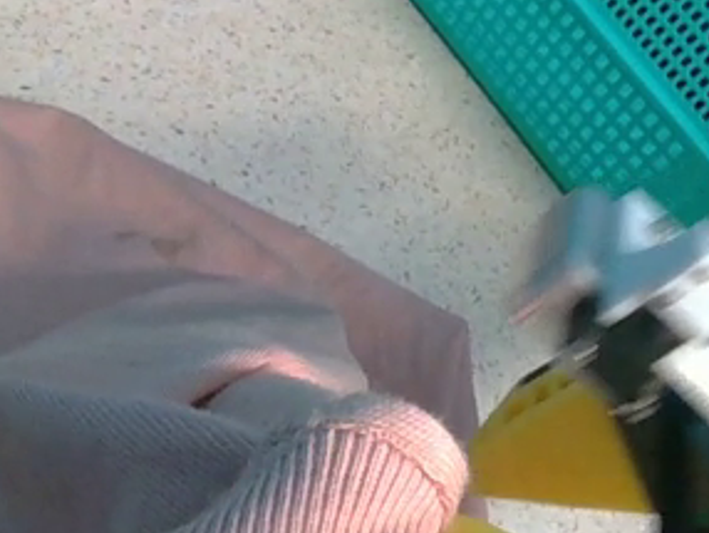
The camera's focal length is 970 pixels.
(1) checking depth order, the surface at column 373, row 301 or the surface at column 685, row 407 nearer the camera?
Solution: The surface at column 685, row 407.
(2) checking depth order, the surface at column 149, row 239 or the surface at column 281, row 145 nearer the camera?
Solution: The surface at column 149, row 239.
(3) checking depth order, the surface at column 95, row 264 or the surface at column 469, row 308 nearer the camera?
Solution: The surface at column 95, row 264.
